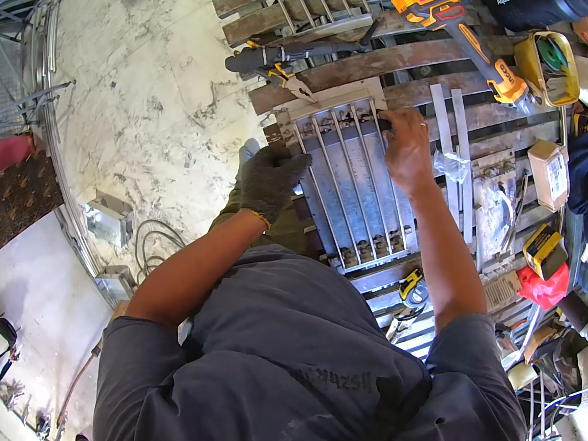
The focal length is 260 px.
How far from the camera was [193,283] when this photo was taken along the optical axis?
0.348 m

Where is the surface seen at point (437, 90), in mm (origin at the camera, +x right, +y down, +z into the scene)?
(270, -253, 391)

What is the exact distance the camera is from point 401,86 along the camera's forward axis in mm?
399

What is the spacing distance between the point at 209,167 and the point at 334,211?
1.076 meters

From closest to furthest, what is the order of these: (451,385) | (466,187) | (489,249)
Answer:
(451,385)
(466,187)
(489,249)

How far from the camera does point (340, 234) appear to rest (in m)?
0.536

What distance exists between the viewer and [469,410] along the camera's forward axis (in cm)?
15.6

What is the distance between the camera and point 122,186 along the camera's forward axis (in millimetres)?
1488

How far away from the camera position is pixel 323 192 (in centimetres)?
50.3

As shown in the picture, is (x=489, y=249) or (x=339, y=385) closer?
(x=339, y=385)

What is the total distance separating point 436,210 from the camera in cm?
37.8

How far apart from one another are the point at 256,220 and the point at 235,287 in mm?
105

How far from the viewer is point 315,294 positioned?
347 millimetres

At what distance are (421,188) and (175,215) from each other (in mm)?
1511

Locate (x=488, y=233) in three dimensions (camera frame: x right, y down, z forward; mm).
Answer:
(479, 33, 503)

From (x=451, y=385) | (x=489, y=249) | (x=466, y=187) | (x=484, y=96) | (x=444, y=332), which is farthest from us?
(x=489, y=249)

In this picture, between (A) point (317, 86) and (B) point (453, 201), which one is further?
(B) point (453, 201)

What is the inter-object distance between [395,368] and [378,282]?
0.373m

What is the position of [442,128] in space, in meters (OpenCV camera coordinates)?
(0.290, -0.184, 0.423)

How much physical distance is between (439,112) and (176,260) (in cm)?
53.7

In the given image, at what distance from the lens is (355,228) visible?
0.524 meters

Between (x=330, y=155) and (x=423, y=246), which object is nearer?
(x=423, y=246)

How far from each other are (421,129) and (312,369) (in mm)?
393
